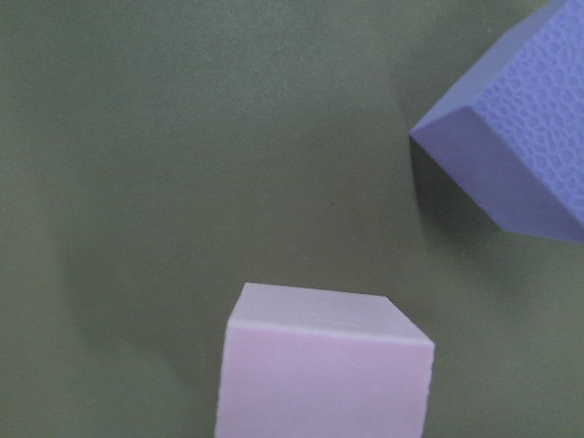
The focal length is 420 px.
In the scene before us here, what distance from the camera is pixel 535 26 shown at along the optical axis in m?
0.131

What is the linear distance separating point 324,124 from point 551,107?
0.086 metres

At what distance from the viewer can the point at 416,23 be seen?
0.595 feet

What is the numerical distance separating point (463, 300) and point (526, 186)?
0.072 m

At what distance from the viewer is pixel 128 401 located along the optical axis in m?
0.185

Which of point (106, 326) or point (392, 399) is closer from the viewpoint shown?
point (392, 399)

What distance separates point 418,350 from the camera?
0.125m

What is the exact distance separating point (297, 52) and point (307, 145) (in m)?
0.040

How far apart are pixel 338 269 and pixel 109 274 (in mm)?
99

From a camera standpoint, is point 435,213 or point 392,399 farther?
point 435,213

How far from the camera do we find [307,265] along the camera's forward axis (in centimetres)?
18.5

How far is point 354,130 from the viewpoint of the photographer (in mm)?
183

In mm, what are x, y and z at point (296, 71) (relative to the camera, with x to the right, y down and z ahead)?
(2, -63, 181)

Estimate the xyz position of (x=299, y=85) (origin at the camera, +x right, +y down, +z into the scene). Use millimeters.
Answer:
(3, -57, 181)

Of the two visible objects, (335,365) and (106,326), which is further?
(106,326)

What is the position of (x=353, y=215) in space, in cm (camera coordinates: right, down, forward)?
(2.7, -0.1, 18.5)

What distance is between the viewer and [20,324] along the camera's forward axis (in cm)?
18.2

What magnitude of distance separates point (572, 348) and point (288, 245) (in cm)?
13.9

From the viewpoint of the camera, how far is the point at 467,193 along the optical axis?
184mm

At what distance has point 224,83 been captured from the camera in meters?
0.180
